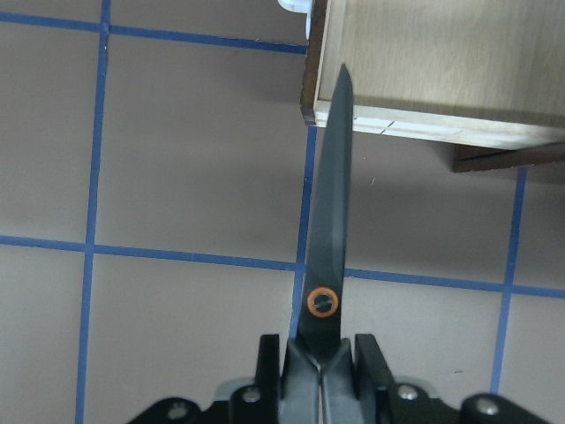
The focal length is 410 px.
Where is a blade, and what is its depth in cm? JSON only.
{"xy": [319, 333], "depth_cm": 14.0}
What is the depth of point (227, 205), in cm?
46.3
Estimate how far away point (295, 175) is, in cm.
46.0
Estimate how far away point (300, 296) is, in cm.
46.9
